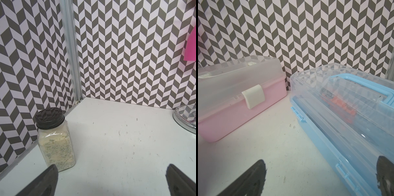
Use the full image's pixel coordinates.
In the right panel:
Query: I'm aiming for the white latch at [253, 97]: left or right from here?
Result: left
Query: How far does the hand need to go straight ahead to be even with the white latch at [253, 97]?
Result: 22.2 centimetres
